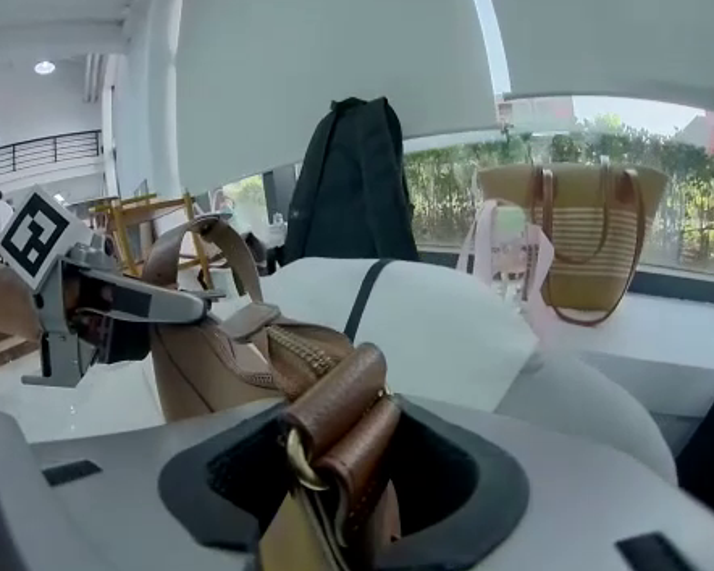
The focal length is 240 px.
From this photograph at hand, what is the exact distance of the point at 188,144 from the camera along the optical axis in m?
1.086

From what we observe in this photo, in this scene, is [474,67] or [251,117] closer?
[474,67]

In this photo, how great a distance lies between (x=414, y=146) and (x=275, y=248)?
47.5 centimetres

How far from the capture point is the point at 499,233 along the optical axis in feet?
1.161

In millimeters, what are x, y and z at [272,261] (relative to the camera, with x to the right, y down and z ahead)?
(-228, -64, 625)

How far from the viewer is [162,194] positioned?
119.0 centimetres

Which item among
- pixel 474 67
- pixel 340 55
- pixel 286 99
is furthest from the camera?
pixel 286 99

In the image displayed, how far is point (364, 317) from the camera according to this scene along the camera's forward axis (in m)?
0.334

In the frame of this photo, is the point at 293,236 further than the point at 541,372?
Yes

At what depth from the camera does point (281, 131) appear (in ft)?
2.433

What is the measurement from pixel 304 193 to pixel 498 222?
16.54 inches

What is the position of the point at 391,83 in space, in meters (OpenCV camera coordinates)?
(0.094, -0.524, 0.513)

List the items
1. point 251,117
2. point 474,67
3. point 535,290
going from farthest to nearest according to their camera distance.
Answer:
1. point 251,117
2. point 474,67
3. point 535,290

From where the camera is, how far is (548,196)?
1.101 ft

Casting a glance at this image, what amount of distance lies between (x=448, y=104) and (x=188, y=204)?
0.828 meters

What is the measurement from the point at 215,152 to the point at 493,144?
3.813 feet

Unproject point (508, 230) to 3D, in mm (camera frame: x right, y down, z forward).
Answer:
(242, -86, 348)

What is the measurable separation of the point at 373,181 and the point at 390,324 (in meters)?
0.309

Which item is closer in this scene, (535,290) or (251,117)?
(535,290)

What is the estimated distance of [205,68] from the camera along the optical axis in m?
0.837

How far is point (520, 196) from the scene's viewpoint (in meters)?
0.367

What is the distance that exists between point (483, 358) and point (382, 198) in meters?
0.350

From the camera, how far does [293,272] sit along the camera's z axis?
1.431 ft
